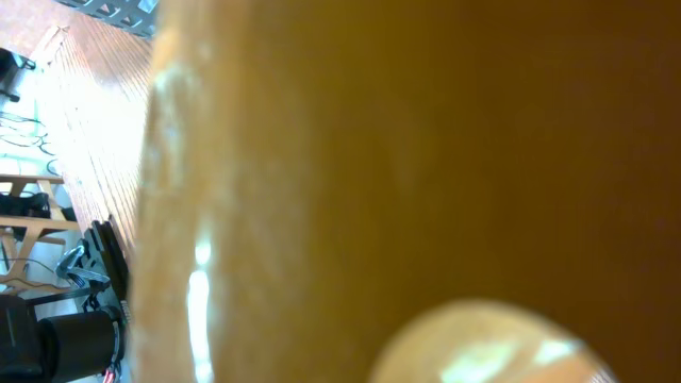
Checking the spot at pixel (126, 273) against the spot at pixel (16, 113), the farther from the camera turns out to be the spot at pixel (16, 113).
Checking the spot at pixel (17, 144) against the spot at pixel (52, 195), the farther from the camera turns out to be the spot at pixel (17, 144).
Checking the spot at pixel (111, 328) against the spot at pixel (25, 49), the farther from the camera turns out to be the spot at pixel (25, 49).
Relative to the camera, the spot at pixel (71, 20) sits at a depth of 631 millimeters.
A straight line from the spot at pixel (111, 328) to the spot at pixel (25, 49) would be 588 millimeters long.
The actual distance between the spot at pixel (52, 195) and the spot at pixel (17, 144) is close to 1097 millimeters.
